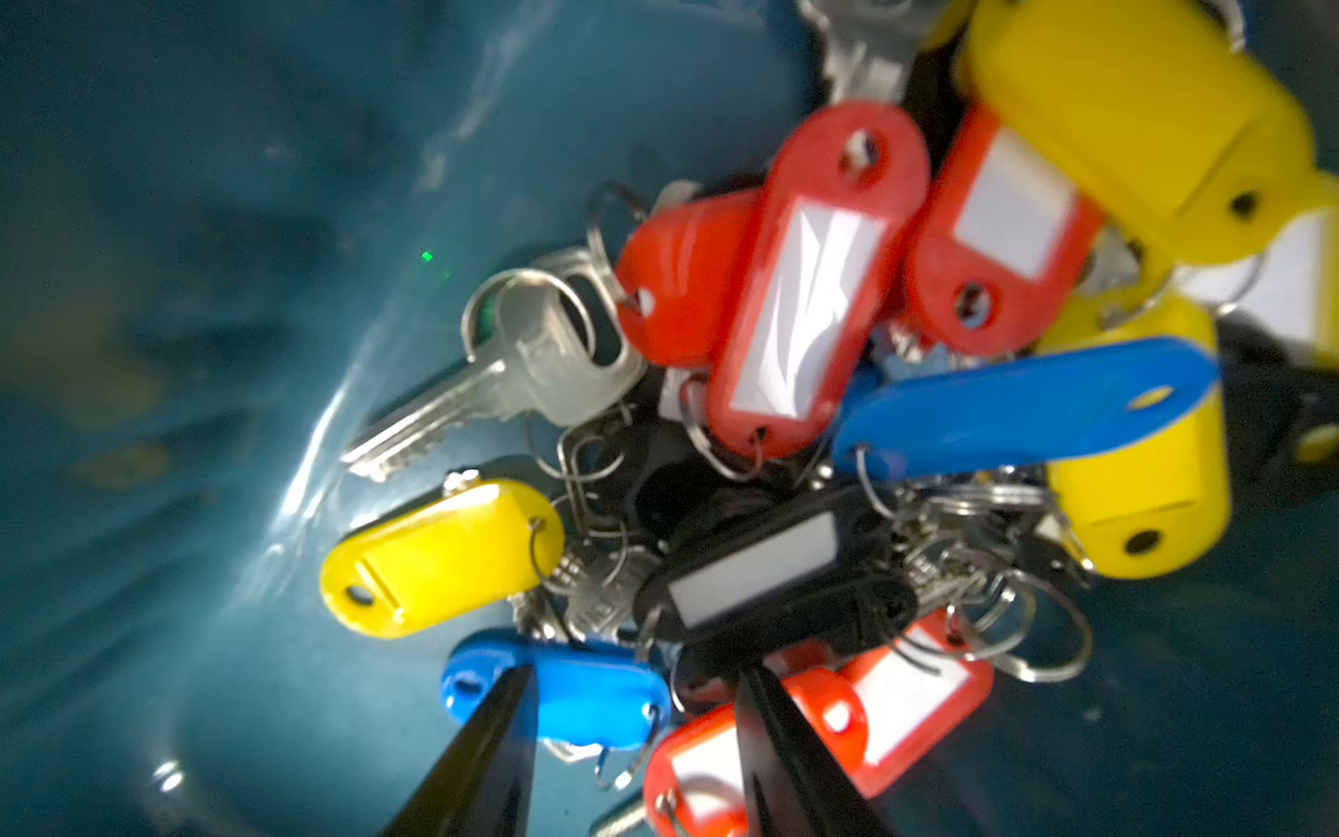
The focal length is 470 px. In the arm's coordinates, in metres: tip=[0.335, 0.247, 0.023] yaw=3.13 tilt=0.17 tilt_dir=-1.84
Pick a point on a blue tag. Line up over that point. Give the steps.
Blue tag: at (579, 696)
Spot straight below the gripper: (653, 684)
Offset right in the image ≈ -0.015 m
Offset up in the image ≈ -0.002 m
Image right, in the arm's axes = (cos(yaw), sin(yaw)) = (cos(3.13), sin(3.13)) = (-1.000, 0.012)
Image up, in the arm's axes = (-sin(yaw), cos(yaw)) = (-0.012, -1.000)
Move = offset right * image right + offset up * image up = -0.015 * (-1.000, 0.012) + (-0.002) * (-0.012, -1.000) = (0.015, 0.002) m
Target = tip + move = (0.335, 0.247) + (0.015, 0.002) = (0.350, 0.249) m
Distance to move = sqrt(0.015^2 + 0.002^2) = 0.015 m
Lined up before moving (within 0.02 m)? 0.015 < 0.02, so yes
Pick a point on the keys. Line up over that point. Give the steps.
Keys: at (796, 326)
Spot straight below the gripper: (653, 684)
Offset right in the image ≈ 0.019 m
Offset up in the image ≈ 0.069 m
Image right, in the arm's axes = (cos(yaw), sin(yaw)) = (cos(3.13), sin(3.13)) = (-1.000, 0.012)
Image up, in the arm's axes = (-sin(yaw), cos(yaw)) = (-0.012, -1.000)
Move = offset right * image right + offset up * image up = 0.019 * (-1.000, 0.012) + 0.069 * (-0.012, -1.000) = (-0.020, -0.069) m
Target = tip + move = (0.335, 0.247) + (-0.020, -0.069) = (0.315, 0.178) m
Distance to move = sqrt((-0.020)^2 + (-0.069)^2) = 0.072 m
Lined up before moving (within 0.02 m)? 0.072 >= 0.02, so no
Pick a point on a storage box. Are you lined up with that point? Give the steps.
Storage box: at (182, 363)
Spot straight below the gripper: (653, 684)
Offset right in the image ≈ -0.059 m
Offset up in the image ≈ 0.066 m
Image right, in the arm's axes = (cos(yaw), sin(yaw)) = (cos(3.13), sin(3.13)) = (-1.000, 0.012)
Image up, in the arm's axes = (-sin(yaw), cos(yaw)) = (-0.012, -1.000)
Move = offset right * image right + offset up * image up = -0.059 * (-1.000, 0.012) + 0.066 * (-0.012, -1.000) = (0.058, -0.067) m
Target = tip + move = (0.335, 0.247) + (0.058, -0.067) = (0.393, 0.180) m
Distance to move = sqrt(0.058^2 + (-0.067)^2) = 0.089 m
Lined up (within 0.02 m)? 0.089 >= 0.02, so no
